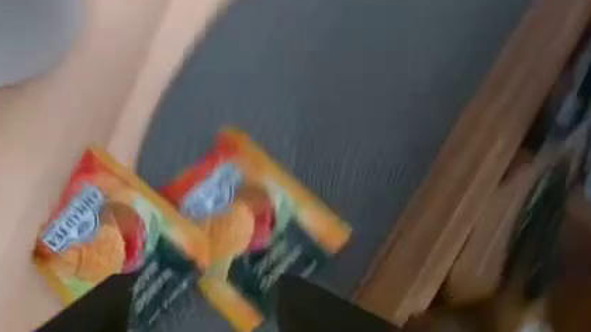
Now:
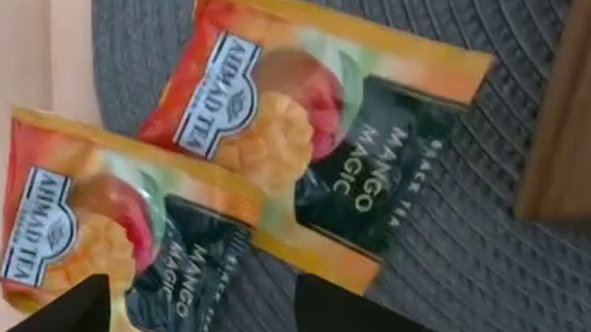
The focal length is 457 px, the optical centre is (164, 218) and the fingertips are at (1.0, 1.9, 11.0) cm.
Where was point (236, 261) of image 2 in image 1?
[185, 288]
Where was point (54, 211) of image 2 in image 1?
[88, 213]
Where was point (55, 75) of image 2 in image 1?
[117, 130]
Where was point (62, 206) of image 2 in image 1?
[94, 212]
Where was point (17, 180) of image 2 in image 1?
[75, 185]
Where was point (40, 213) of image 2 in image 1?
[80, 210]
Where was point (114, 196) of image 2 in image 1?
[129, 220]
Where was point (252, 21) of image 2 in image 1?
[244, 160]
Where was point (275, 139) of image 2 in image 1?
[232, 229]
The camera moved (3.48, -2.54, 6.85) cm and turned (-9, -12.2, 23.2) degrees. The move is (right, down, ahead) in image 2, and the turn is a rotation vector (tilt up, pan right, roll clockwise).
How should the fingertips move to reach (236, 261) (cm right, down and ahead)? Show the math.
In image 1: (185, 288)
Lens distortion: small
With the camera's turn undone = (185, 288) rotated by (9, 12.2, -23.2) degrees = (294, 184)
Shift in y = 184 − 261 = -77 px
Pixels from centre = 184 − 218 = -34 px
Depth = (focal length × move down − pixels from centre × move ahead) ÷ shift = (457 × (-2.54) − (-34) × 6.85) ÷ (-77) = (-1160.78 − (-232.9)) ÷ (-77) = -927.88 ÷ (-77) = 12.1 cm
Right of the camera = (x − centre x) × depth ÷ focal length = (236 − 164) × 12.1 ÷ 457 = 1.9 cm
Down from the camera = (y − centre y) × depth ÷ focal length = (261 − 218) × 12.1 ÷ 457 = 1.1 cm
Offset = (right, down, depth) − fingertips = (1.9, 1.1, 12.1) − (1.0, 1.9, 11.0) = (0.9, -0.8, 1.1) cm
Is that point where the fingertips would close? maybe
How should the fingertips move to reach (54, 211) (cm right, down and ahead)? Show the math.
In image 1: (88, 213)
Lens distortion: small
With the camera's turn undone = (88, 213) rotated by (9, 12.2, -23.2) degrees = (173, 154)
Shift in x = 173 − 54 = 119 px
Pixels from centre = 173 − 164 = 9 px
Depth = (focal length × move right − pixels from centre × move ahead) ÷ shift = (457 × 3.48 − 9 × 6.85) ÷ 119 = (1590.36 − 61.65) ÷ 119 = 1528.71 ÷ 119 = 12.8 cm
Right of the camera = (x − centre x) × depth ÷ focal length = (54 − 164) × 12.8 ÷ 457 = -3.1 cm
Down from the camera = (y − centre y) × depth ÷ focal length = (211 − 218) × 12.8 ÷ 457 = -0.2 cm
Offset = (right, down, depth) − fingertips = (-3.1, -0.2, 12.8) − (1.0, 1.9, 11.0) = (-4.1, -2.1, 1.8) cm
Is that point where the fingertips would close? no
